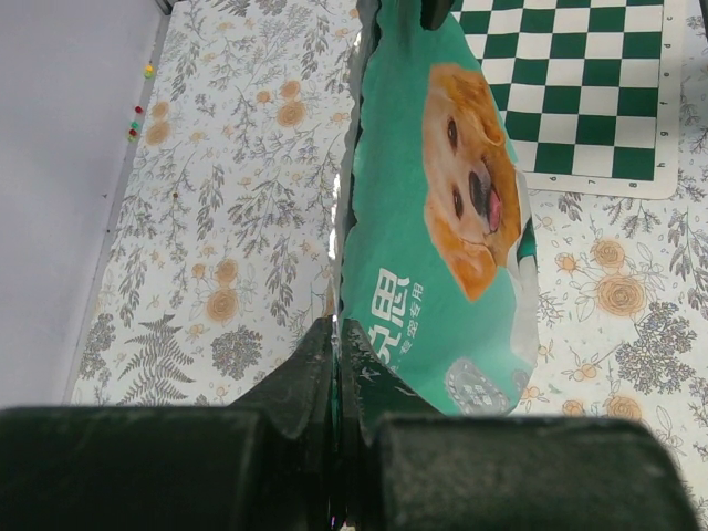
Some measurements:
- How far from the camera would you say the point at 43,120 is? Give it in cm.
- 56.2 cm
- The point at 582,186 — depth? Give it in cm.
- 48.7 cm
- Which lies at a shorter distance from the camera: the point at 682,444 or the point at 68,85?
- The point at 682,444
- Along the viewing direction, how far away is the point at 277,318? Give it in cm.
- 52.4 cm
- Along the viewing direction, how far away is the point at 581,178? Give it in cm.
- 49.1 cm
- I need the actual distance from the point at 277,318 to the point at 535,283, not the on-screen one. Give it in cm.
- 29.6 cm
